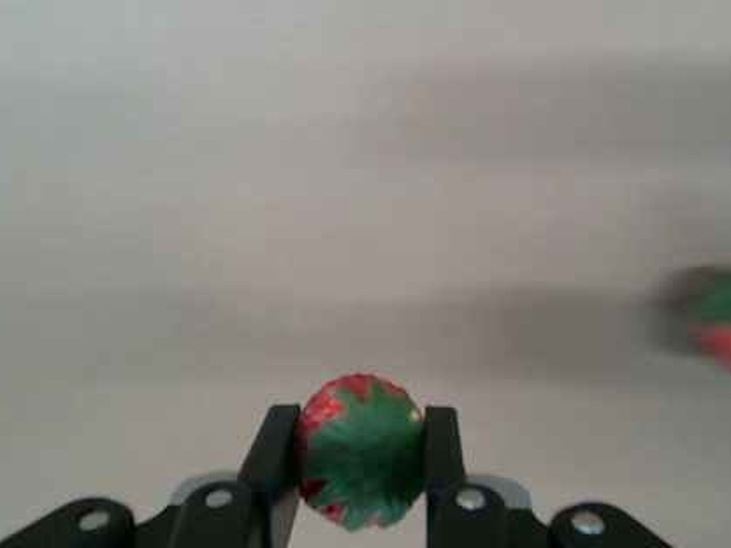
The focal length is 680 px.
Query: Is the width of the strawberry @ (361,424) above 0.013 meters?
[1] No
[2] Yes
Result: 2
